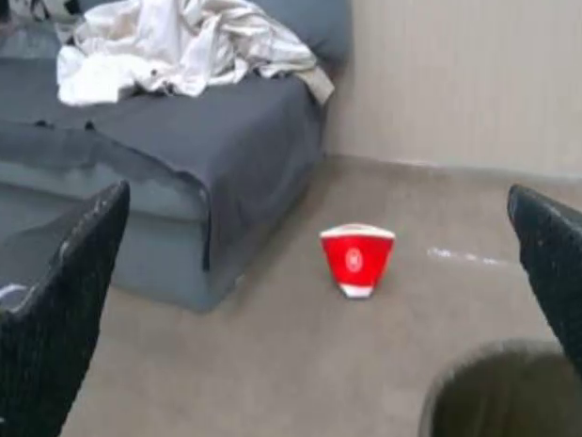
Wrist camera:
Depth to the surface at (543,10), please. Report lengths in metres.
Maybe 1.270 metres.

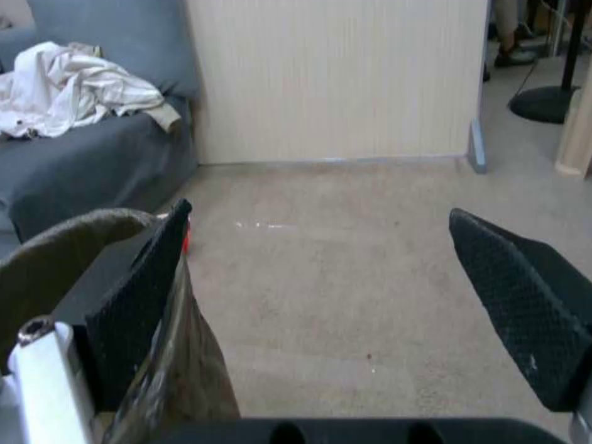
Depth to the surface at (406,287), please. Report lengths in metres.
Maybe 0.729 metres.

